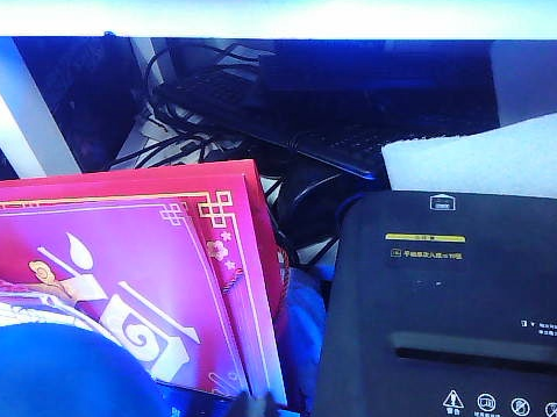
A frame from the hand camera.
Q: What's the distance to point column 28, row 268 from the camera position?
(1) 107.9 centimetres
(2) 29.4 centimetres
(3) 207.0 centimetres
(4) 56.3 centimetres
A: 4
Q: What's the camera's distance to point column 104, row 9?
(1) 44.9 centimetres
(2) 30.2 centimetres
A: 1
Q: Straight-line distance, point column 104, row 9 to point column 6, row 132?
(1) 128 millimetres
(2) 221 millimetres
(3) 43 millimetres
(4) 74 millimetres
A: 2
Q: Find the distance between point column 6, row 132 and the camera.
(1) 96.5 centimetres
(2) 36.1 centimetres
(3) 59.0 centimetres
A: 3
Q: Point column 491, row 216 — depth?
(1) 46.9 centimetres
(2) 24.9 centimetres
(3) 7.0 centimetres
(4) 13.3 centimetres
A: 1
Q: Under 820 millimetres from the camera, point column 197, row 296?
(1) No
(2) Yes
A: 2
